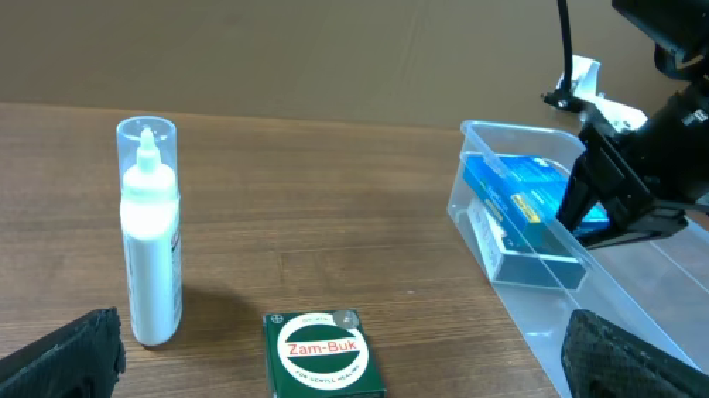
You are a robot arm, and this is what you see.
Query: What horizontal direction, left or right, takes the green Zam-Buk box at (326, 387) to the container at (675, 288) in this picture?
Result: right
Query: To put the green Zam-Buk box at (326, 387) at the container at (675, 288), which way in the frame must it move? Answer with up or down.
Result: up
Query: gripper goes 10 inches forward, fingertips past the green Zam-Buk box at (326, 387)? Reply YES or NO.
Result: YES
